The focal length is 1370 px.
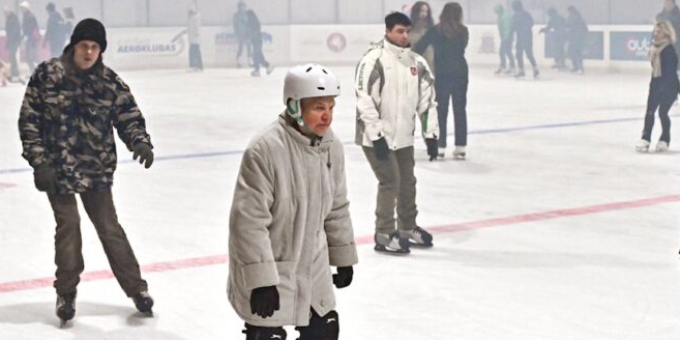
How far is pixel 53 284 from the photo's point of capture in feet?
25.4

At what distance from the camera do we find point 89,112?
682cm

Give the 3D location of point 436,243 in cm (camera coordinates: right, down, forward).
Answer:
(65, 49, 925)

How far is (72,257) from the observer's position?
6.96 m

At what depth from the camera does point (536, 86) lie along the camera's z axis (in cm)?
2671

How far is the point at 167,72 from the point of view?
110ft

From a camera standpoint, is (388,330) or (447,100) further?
(447,100)

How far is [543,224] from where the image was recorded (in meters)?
9.94

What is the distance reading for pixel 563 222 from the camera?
10025mm

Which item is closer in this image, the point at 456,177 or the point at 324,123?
the point at 324,123

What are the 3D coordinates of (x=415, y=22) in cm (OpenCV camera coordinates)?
(80, -156, 1451)

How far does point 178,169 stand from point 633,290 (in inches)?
270

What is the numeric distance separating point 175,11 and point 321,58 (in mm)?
4340

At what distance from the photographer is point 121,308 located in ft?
23.8

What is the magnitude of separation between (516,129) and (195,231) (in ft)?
28.3

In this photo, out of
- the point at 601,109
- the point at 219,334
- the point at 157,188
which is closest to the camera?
the point at 219,334

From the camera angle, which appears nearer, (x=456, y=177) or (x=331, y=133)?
(x=331, y=133)

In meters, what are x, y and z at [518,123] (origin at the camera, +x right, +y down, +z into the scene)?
(2.39, -0.62, 18.39)

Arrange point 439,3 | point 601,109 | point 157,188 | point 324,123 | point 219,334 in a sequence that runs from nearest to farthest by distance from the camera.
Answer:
point 324,123 → point 219,334 → point 157,188 → point 601,109 → point 439,3

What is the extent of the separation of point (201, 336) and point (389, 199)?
258cm

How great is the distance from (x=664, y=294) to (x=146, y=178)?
646cm

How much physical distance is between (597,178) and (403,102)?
4.03 m

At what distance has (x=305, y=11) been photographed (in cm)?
3828
